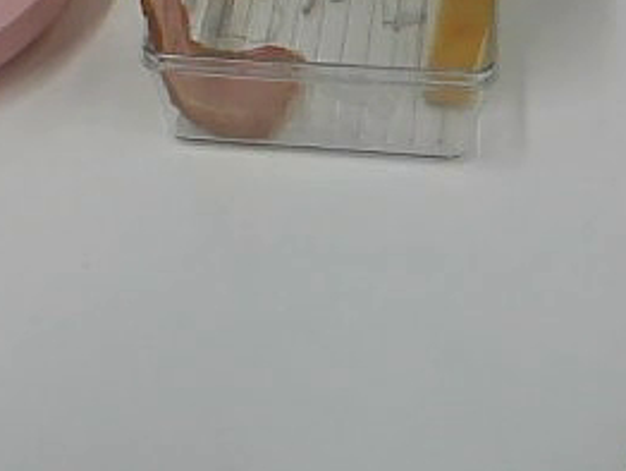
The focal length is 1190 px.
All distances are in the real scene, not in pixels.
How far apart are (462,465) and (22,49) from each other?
0.258 m

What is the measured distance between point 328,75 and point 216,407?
0.132 m

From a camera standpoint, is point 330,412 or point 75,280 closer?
point 330,412

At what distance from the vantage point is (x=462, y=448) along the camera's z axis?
1.300ft

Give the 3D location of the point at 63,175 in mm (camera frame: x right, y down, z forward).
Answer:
(-100, -24, 474)

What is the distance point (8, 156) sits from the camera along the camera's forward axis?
1.579 feet

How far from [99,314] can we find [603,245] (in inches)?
7.36

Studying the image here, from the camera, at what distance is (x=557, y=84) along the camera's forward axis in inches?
19.77

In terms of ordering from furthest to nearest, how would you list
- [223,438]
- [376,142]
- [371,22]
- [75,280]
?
[371,22] > [376,142] > [75,280] > [223,438]

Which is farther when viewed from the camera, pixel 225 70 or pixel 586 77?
pixel 586 77

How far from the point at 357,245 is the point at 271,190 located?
43mm

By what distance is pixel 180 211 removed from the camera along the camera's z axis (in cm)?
46.1

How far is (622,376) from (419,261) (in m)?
0.082

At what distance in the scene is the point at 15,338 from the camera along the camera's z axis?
425mm

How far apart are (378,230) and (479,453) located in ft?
0.322

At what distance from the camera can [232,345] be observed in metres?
0.422

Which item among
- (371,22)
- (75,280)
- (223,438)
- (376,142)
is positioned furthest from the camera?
(371,22)

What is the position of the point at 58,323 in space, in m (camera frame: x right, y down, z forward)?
(-0.092, 0.032, 0.429)

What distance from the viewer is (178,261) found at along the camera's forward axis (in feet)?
1.464

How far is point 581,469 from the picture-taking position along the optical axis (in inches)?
15.39

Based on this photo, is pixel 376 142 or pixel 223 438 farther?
pixel 376 142

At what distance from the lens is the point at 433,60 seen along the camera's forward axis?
0.467 metres

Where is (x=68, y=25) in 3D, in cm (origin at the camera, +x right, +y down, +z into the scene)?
(-11.0, -9.5, 53.0)
